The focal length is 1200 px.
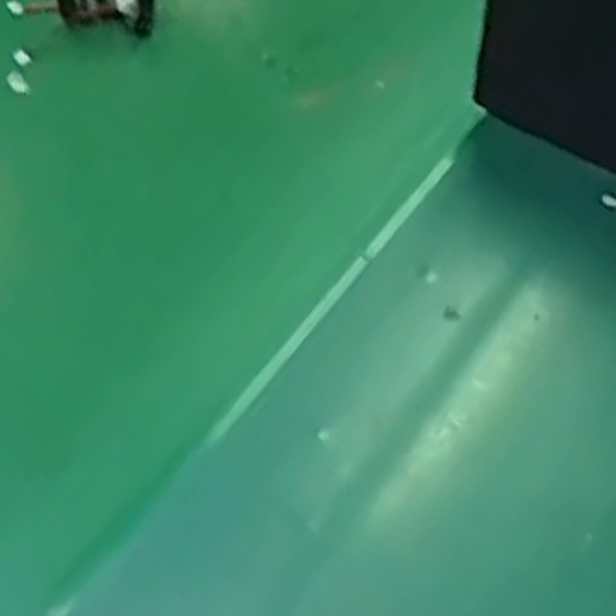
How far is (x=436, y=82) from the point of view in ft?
1.596

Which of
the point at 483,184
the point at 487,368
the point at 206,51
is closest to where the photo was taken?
the point at 487,368

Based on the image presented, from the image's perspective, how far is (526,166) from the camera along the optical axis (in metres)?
0.467

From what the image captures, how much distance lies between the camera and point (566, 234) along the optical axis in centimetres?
44.6

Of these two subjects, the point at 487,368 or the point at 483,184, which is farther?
the point at 483,184

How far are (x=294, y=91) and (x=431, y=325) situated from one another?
16.0cm

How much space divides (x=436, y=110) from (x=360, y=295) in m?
0.106

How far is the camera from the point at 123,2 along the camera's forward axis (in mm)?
540

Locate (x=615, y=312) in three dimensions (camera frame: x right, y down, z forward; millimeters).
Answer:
(111, 2, 430)

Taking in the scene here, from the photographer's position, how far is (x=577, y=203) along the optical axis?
451mm

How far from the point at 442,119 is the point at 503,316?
0.370ft

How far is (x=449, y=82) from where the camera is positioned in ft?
1.585

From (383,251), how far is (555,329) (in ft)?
0.227

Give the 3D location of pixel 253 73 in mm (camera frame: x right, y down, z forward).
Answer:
(-25, -106, 538)

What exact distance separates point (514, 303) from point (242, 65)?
0.192 m

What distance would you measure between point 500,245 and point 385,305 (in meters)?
0.051

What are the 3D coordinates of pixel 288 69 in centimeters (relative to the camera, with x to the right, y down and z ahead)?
(-0.9, -10.6, 52.8)

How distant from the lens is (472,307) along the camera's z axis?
41.7cm

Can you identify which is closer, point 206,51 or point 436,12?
point 436,12

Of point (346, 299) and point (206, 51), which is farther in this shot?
point (206, 51)

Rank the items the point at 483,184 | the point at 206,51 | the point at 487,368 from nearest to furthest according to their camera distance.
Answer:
1. the point at 487,368
2. the point at 483,184
3. the point at 206,51

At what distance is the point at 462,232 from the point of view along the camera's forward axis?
449 millimetres

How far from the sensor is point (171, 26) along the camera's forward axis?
0.555 metres
